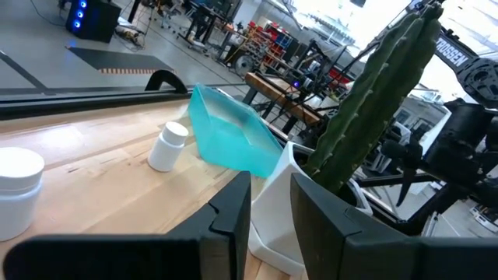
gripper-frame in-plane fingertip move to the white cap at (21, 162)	left by 0.190 metres; down by 0.027 metres
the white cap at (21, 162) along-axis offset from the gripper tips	0.081 metres
